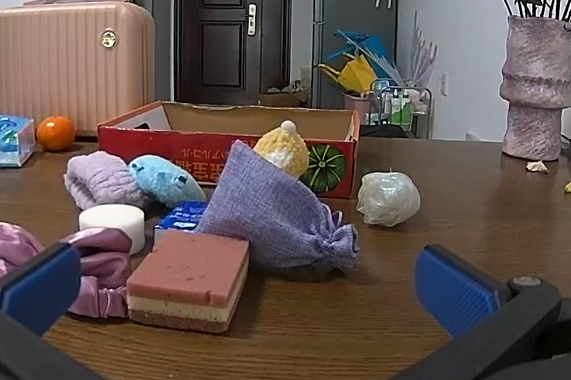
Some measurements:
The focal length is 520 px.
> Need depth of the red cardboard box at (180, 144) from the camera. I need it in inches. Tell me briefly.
Estimated at 24.8in.
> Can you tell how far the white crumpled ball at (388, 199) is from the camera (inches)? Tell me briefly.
The camera is 19.5in from the white crumpled ball at (388, 199).
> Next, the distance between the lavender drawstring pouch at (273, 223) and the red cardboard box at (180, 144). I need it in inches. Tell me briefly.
They're about 10.3in apart.
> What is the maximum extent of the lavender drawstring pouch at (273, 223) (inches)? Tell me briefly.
around 5.1in
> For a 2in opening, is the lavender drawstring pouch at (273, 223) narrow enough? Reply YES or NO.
NO
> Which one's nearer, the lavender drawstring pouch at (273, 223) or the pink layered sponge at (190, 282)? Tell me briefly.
The pink layered sponge is closer.
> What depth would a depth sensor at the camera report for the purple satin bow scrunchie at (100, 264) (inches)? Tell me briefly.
About 13.6in.
